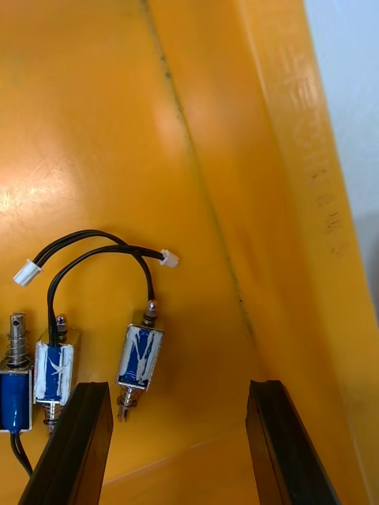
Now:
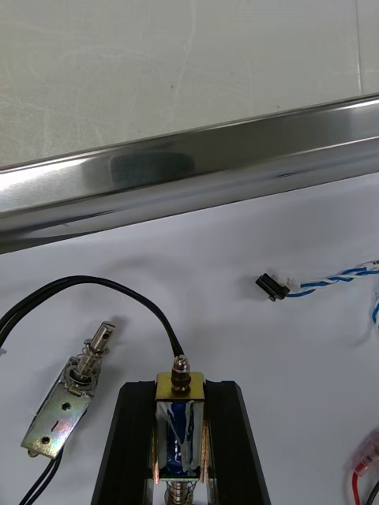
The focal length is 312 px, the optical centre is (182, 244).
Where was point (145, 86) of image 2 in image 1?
out of view
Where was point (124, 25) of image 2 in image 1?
out of view
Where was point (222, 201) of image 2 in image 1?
out of view
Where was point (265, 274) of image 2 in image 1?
out of view
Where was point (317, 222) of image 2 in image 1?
out of view
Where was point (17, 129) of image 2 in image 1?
out of view
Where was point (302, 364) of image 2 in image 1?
out of view
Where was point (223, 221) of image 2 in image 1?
out of view
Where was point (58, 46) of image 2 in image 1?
out of view
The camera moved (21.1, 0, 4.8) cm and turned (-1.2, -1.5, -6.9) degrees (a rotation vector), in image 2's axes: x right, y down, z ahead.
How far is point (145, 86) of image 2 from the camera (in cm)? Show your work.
Same point in image 1: out of view, so can't triangulate
Depth ~ 10.3 cm
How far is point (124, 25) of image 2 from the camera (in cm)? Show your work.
Same point in image 1: out of view, so can't triangulate
Depth ~ 9.9 cm
